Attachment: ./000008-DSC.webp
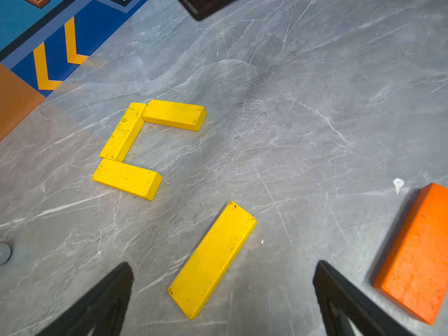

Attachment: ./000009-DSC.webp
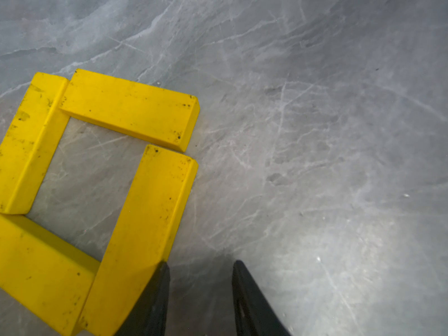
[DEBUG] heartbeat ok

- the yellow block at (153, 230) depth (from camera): 9.3 cm
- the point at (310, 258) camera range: 10.1 cm
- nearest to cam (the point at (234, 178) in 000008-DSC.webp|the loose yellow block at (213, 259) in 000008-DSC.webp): the loose yellow block at (213, 259) in 000008-DSC.webp
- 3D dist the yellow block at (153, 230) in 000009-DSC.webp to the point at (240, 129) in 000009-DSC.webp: 7.3 cm
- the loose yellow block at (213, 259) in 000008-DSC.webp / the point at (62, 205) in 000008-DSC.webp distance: 22.4 cm
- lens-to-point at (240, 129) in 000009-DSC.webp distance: 11.7 cm
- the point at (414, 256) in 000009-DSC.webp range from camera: 10.0 cm
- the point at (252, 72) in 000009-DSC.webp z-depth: 12.4 cm
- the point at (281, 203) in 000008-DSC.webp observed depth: 18.4 cm
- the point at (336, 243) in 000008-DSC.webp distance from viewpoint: 15.9 cm
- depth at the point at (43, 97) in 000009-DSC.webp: 11.4 cm
